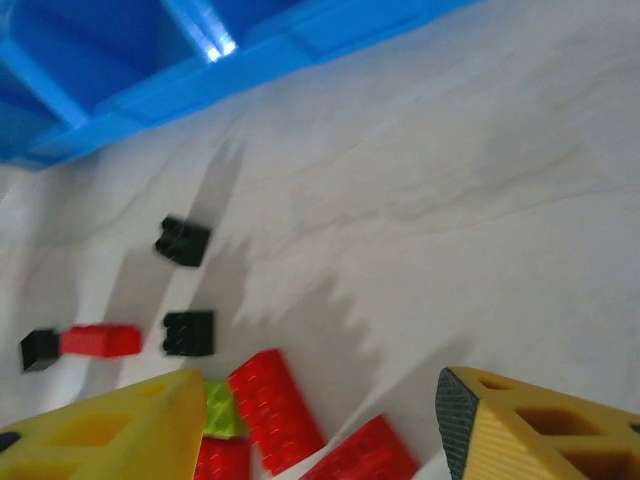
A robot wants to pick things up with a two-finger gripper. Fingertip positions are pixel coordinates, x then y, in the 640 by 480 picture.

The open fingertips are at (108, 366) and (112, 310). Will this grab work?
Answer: Yes

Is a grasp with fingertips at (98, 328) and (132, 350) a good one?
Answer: No

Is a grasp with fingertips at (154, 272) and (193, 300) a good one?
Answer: No

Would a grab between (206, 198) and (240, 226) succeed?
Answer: No

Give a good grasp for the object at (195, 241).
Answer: [[192, 204], [192, 282]]

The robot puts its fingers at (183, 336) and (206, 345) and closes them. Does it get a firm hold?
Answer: No

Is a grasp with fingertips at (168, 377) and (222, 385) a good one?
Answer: No

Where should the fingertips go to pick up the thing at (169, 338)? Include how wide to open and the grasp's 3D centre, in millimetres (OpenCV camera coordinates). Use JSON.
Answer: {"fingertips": [[186, 389], [203, 276]], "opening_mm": 82, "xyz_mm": [-87, 66, 284]}

